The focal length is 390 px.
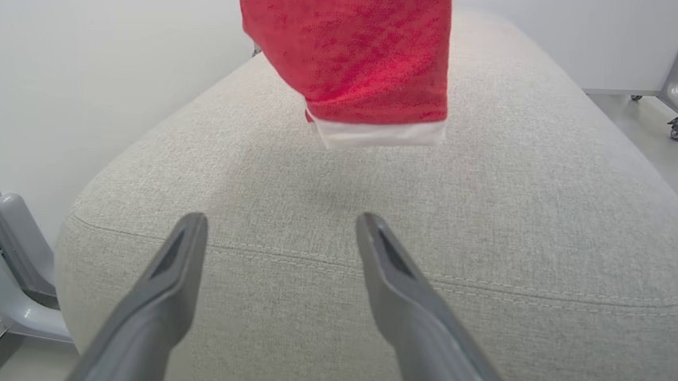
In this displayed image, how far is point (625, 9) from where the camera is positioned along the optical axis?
112.7 centimetres

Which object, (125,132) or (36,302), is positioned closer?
(36,302)

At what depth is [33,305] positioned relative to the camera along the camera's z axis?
531 mm

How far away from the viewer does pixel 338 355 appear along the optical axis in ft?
0.870

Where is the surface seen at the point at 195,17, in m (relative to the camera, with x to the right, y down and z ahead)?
(-0.372, -0.453, 0.980)

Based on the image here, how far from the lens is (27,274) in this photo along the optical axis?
547mm

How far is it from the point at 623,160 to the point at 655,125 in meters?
1.162

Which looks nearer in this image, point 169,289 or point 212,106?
point 169,289

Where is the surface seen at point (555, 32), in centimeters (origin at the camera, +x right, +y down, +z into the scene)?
(62.2, -45.8, 119.0)

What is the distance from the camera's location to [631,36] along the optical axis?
3.808 ft

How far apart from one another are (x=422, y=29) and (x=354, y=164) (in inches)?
5.03

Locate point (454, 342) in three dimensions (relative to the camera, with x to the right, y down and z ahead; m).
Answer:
(0.020, 0.026, 0.068)

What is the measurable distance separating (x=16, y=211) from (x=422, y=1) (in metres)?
0.623

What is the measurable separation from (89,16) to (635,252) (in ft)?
2.638

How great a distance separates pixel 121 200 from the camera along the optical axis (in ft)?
1.046

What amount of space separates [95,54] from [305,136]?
539 mm

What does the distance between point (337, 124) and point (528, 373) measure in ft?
0.617

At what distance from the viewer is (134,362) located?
0.205 ft

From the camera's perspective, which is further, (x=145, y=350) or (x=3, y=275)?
(x=3, y=275)

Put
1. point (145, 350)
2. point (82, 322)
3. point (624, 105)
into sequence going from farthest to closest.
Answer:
point (624, 105), point (82, 322), point (145, 350)

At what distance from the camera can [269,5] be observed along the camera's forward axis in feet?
0.705

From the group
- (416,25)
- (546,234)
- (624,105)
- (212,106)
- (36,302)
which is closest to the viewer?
(416,25)

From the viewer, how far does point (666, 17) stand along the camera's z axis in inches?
44.06
